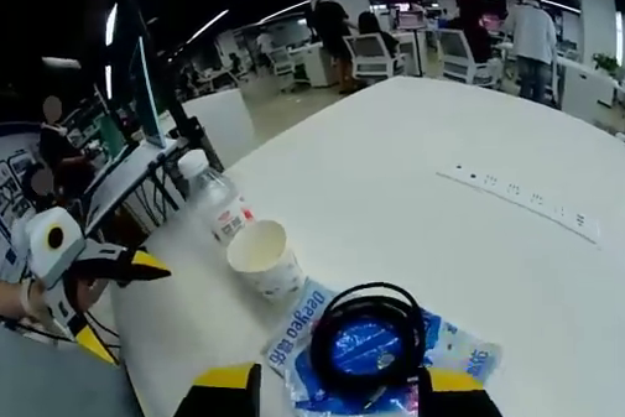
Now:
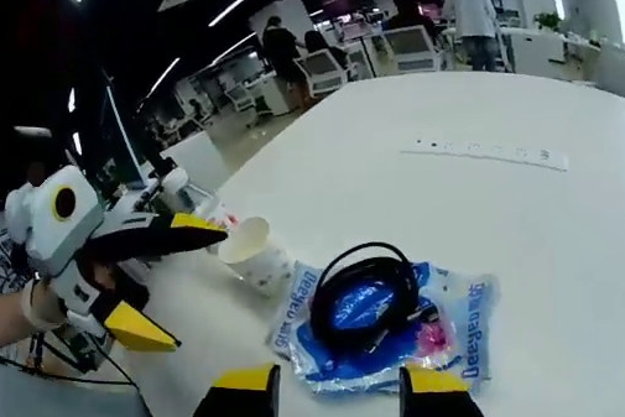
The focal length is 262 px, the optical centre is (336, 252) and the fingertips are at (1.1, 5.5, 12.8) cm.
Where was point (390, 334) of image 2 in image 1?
[388, 391]
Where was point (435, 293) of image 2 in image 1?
[438, 349]
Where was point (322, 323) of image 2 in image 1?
[322, 353]
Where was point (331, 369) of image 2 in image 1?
[320, 399]
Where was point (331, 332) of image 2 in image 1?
[329, 368]
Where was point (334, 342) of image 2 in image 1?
[330, 378]
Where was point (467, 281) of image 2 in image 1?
[472, 345]
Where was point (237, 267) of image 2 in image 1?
[244, 273]
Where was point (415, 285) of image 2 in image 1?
[422, 341]
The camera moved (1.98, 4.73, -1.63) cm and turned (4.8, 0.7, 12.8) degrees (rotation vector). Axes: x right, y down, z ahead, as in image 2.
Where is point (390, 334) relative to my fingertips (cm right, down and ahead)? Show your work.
In image 1: (388, 391)
Lens distortion: too large to triangulate
Estimated depth ≈ 18.5 cm
Right of the camera ≈ 4.0 cm
Down from the camera ≈ 6.1 cm
Offset = (right, down, depth) - fingertips = (4.0, 6.1, 18.5) - (1.1, 5.5, 12.8) = (2.9, 0.6, 5.7) cm
Would closing now pinch that exact spot? no
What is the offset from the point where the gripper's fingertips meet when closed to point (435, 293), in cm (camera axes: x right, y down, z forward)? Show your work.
In image 1: (438, 349)
Lens distortion: too large to triangulate
Estimated depth ≈ 22.8 cm
Right of the camera ≈ 9.1 cm
Down from the camera ≈ 3.8 cm
Offset = (right, down, depth) - fingertips = (9.1, 3.8, 22.8) - (1.1, 5.5, 12.8) = (8.0, -1.7, 10.0) cm
Would closing now pinch that exact spot? no
